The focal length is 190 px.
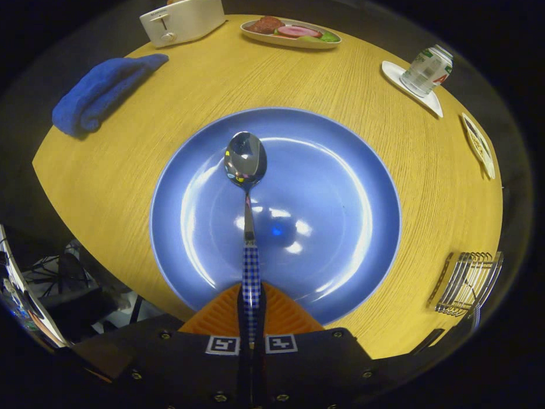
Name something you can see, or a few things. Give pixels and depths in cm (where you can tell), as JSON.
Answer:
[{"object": "spoon", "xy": [246, 161], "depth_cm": 14.0}, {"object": "blue plate", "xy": [341, 185], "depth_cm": 15.0}, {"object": "wire cutlery holder", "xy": [467, 282]}]

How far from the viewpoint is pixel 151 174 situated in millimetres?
150

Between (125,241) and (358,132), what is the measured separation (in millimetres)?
261

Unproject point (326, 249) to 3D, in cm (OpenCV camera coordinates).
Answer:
(4.3, 4.0, 14.2)

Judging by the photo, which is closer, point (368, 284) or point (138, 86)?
point (368, 284)

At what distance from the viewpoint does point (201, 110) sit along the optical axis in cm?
16.3

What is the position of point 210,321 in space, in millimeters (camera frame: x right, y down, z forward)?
(-31, 72, 80)

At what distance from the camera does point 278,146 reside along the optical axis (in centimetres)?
15.3

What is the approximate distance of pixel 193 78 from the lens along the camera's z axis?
6.75 inches

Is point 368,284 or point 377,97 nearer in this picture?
point 368,284

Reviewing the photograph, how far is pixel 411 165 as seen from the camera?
0.551ft

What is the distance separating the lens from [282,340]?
61 mm

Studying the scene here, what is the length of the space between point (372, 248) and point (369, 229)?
0.018 metres

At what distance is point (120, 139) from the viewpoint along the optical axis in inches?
6.08

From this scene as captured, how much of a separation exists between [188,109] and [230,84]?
58mm

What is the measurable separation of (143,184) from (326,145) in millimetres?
171

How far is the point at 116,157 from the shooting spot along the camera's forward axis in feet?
0.494
